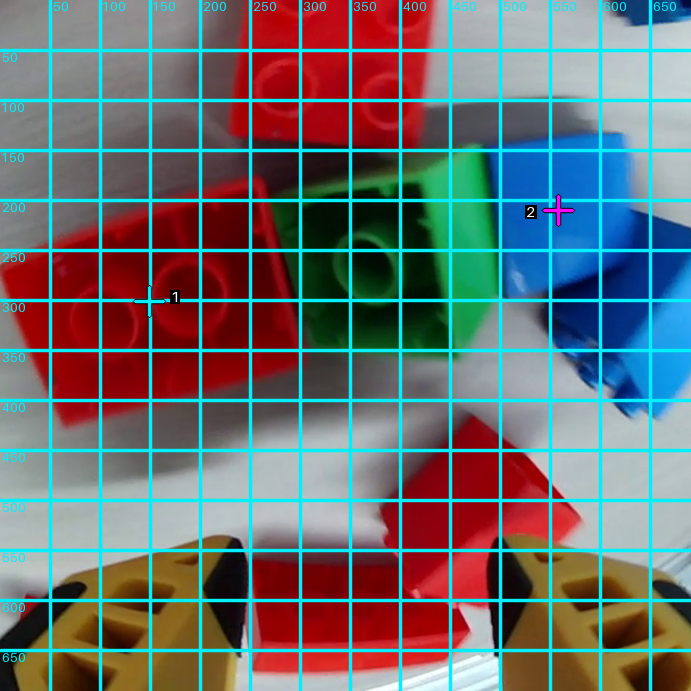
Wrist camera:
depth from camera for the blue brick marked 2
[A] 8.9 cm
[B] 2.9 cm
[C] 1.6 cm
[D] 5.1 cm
[A] 8.9 cm
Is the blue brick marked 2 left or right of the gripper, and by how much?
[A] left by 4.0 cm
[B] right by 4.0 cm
[B] right by 4.0 cm
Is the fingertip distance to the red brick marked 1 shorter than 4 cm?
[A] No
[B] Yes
[A] No
